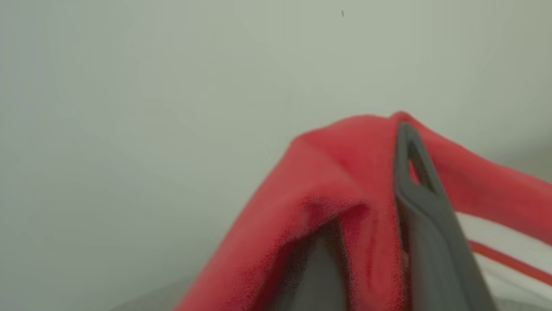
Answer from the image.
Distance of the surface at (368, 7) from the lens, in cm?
45
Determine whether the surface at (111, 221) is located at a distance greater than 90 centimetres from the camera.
no
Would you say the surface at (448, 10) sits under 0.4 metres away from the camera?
no
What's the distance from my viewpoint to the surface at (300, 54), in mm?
457
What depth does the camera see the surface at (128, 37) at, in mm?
412
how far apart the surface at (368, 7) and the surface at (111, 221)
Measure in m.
0.37
